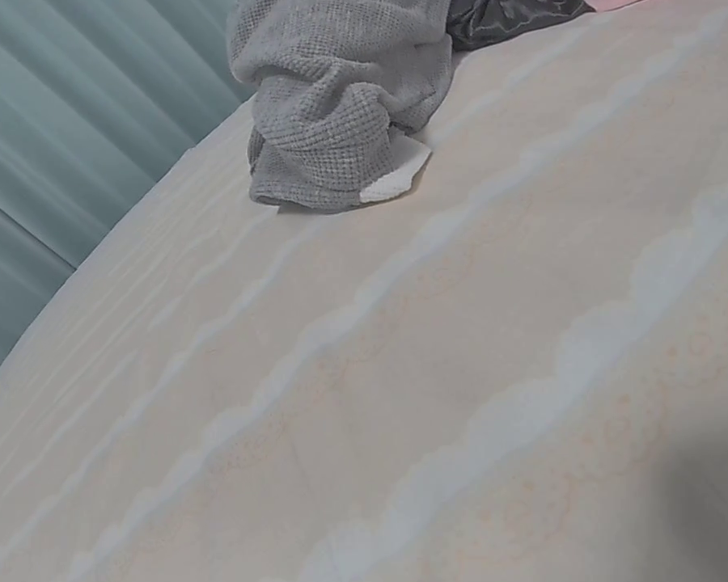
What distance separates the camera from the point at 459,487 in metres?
0.09

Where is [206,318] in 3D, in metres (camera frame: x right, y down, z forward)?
(-0.088, 0.013, 0.228)

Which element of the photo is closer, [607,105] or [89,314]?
[607,105]

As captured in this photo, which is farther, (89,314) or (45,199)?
(45,199)

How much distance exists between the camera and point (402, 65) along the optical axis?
0.25 m

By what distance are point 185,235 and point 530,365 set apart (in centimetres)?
36.9

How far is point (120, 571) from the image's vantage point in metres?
0.13

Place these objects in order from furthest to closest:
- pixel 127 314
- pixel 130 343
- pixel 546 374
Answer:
pixel 127 314
pixel 130 343
pixel 546 374

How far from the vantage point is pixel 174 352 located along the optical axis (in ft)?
0.74

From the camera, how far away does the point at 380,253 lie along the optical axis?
17.3 centimetres

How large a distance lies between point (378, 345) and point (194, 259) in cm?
23.0

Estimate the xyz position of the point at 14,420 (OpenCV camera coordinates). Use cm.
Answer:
(-45.3, 14.4, 42.0)

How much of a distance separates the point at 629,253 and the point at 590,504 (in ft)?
0.23

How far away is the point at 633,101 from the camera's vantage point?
0.16 metres

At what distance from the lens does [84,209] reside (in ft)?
3.99

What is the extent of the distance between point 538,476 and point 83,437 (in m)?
0.28

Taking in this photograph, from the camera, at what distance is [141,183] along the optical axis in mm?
1251

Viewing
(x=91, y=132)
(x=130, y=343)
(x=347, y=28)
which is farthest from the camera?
(x=91, y=132)

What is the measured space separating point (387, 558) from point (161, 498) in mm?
110

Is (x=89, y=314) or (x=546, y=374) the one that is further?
(x=89, y=314)

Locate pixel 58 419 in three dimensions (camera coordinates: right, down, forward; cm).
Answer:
(-26.1, 9.8, 29.2)

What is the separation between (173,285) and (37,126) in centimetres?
123.5

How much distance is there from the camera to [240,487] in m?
0.12
